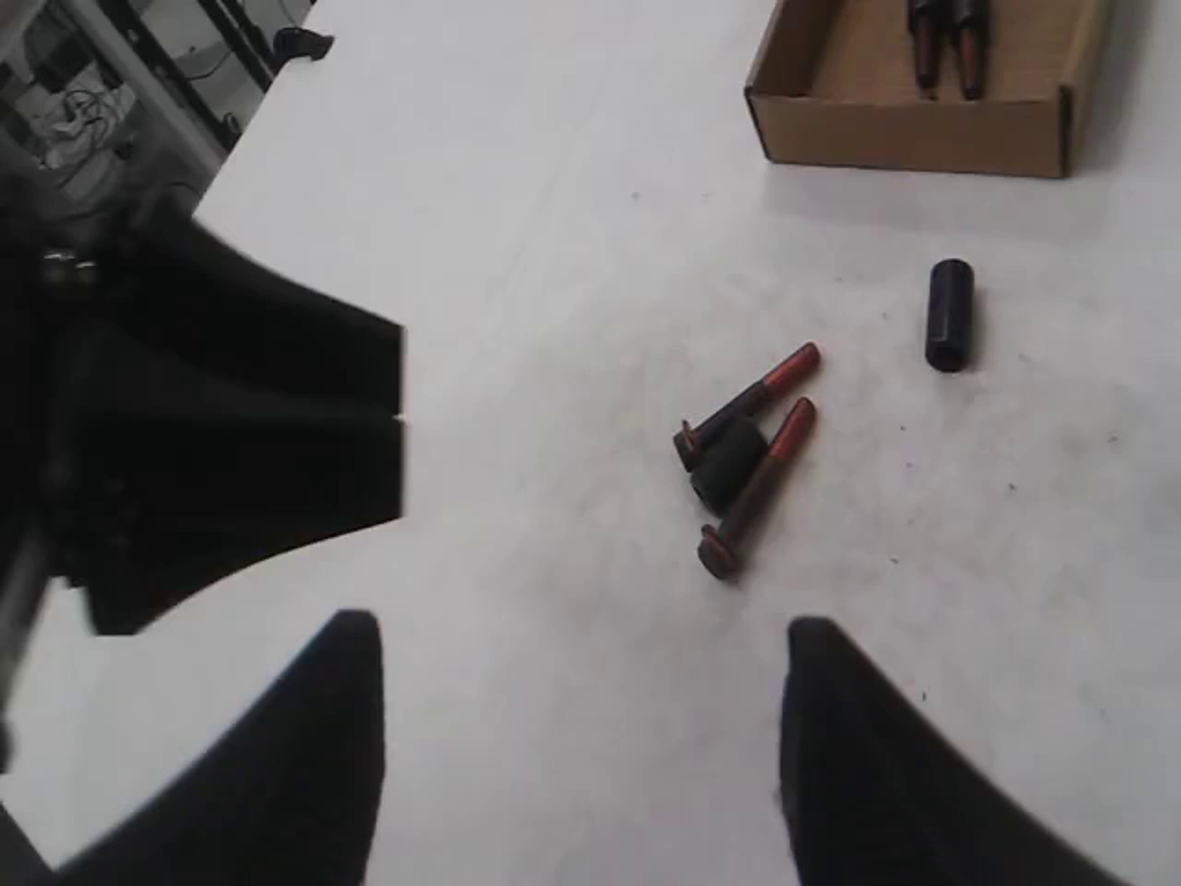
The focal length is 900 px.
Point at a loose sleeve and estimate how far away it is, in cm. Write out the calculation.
Location: (949, 314)
Endpoints: (949, 259), (949, 371)
Span in pixels = 371 - 259 = 112 px
Real span: about 4.3 cm
Distance = focal length * real span / span in pixels = 900 * 4.3 / 112 = 34.6 cm
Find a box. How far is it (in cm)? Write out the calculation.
Location: (906, 139)
Endpoints: (744, 89), (1091, 89)
Span in pixels = 1091 - 744 = 347 px
Real span: about 14.1 cm
Distance = focal length * real span / span in pixels = 900 * 14.1 / 347 = 36.6 cm
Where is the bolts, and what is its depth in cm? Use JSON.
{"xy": [768, 475], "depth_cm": 34.5}
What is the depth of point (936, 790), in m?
0.085
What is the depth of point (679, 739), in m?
0.320
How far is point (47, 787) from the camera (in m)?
0.448
